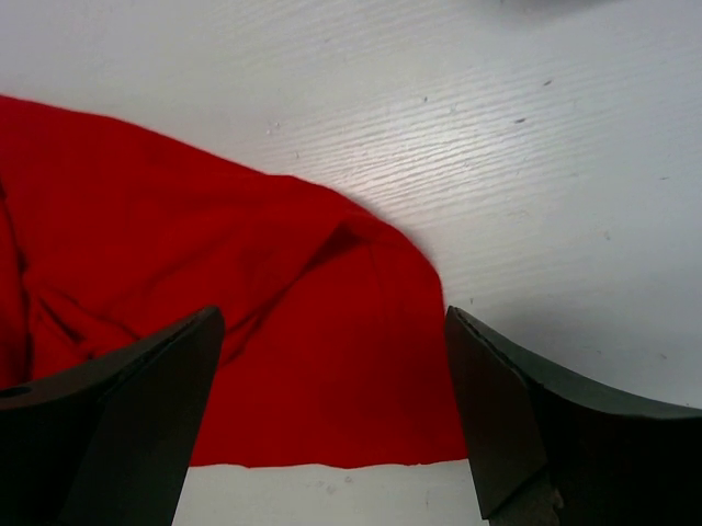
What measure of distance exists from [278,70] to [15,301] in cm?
27.1

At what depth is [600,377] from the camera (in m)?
0.222

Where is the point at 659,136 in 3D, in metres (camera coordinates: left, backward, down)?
(-0.148, -0.203, -0.064)

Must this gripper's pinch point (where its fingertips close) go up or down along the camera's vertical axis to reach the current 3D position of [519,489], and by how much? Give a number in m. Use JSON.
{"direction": "down", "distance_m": 0.027}

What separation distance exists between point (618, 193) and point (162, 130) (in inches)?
10.86

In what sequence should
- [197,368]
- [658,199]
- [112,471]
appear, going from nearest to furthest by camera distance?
1. [112,471]
2. [197,368]
3. [658,199]

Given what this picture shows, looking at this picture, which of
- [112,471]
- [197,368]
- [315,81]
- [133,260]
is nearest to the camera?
[112,471]

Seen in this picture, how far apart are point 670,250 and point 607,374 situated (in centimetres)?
6.9

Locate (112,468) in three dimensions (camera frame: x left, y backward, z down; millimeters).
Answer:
(45, -80, 37)

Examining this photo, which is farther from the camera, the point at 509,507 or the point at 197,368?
the point at 197,368

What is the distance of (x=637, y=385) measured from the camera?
21.7cm

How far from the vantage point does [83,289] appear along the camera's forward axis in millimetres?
313

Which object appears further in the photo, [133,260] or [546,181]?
[133,260]

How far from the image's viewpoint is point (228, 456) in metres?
0.295

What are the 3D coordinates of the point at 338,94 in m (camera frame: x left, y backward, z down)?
(0.008, -0.249, -0.102)

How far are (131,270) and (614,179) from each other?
30.0cm

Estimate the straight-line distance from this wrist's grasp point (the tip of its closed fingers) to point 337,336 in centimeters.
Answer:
11.5

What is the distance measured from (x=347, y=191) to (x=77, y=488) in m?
0.205

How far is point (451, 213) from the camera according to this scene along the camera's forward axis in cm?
23.7

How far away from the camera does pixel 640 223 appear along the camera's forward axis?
0.210 metres

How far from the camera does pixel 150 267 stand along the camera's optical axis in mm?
291

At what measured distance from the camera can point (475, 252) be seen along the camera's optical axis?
235 millimetres

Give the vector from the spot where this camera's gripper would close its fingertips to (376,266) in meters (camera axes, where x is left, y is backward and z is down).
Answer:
(-0.021, -0.099, -0.018)

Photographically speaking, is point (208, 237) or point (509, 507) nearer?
point (509, 507)

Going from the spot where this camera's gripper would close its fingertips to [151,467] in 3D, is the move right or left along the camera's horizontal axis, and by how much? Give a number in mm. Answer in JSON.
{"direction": "left", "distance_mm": 39}

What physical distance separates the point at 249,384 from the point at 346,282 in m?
0.098

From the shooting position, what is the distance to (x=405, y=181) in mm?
242
